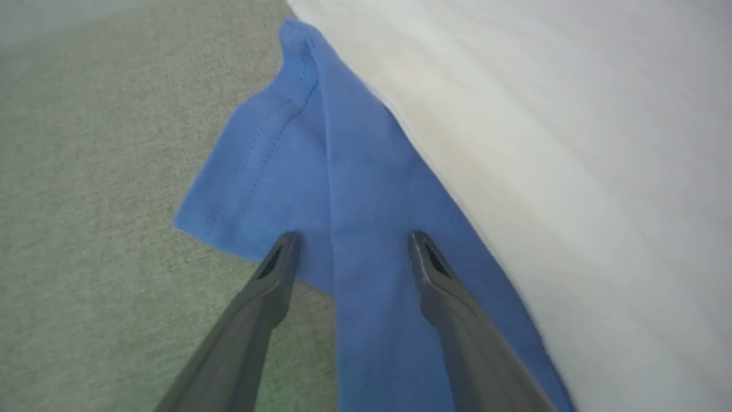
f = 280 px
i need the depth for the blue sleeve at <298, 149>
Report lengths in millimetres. approx. 118 millimetres
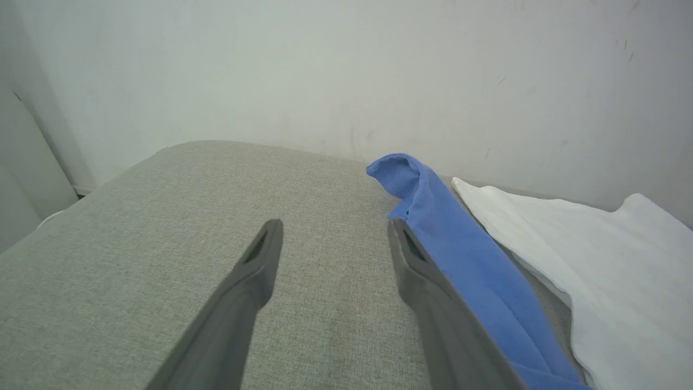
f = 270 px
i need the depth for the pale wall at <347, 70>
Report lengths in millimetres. approx. 477 millimetres
